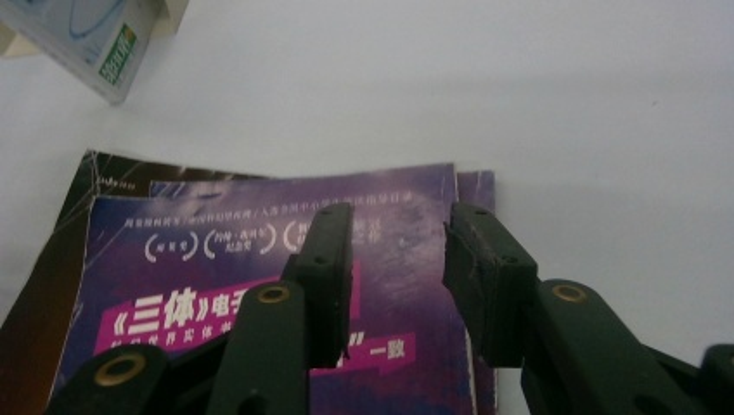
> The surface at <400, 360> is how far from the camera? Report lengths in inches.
5.4 in, roughly.
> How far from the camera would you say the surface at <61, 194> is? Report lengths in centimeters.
Depth: 26.8 cm.
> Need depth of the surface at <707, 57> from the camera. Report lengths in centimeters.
15.9 cm from the camera.
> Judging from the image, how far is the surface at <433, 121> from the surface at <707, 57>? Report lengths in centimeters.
approx 11.6 cm
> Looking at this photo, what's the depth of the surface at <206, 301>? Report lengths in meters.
Its depth is about 0.169 m.
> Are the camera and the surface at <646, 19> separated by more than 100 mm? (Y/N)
Y
